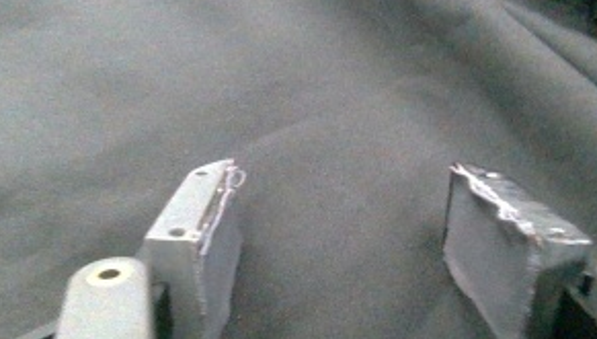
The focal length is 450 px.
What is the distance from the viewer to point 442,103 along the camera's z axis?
160 millimetres

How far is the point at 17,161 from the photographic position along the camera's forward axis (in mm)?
136

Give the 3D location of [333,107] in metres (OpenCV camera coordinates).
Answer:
(0.012, -0.021, 0.157)

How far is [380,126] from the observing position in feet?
0.505

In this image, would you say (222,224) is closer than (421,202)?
Yes

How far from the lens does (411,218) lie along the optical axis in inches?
5.17

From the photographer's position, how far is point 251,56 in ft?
0.528

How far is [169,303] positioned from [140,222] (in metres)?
0.053

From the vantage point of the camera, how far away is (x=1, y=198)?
0.430 ft

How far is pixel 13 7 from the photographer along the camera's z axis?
167mm

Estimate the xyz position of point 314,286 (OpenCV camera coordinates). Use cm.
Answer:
(0.5, 3.3, 12.5)

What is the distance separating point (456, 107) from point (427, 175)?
0.033 meters

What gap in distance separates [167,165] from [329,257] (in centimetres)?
5.9

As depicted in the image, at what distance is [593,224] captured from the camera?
13.5 centimetres

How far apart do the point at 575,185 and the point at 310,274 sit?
0.091 m

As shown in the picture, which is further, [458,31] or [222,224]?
[458,31]

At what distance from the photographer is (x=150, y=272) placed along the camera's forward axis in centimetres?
7.3

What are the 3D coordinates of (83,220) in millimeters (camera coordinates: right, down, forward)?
(-63, 15, 130)

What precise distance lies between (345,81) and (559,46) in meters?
0.081

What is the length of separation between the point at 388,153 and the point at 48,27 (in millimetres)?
130
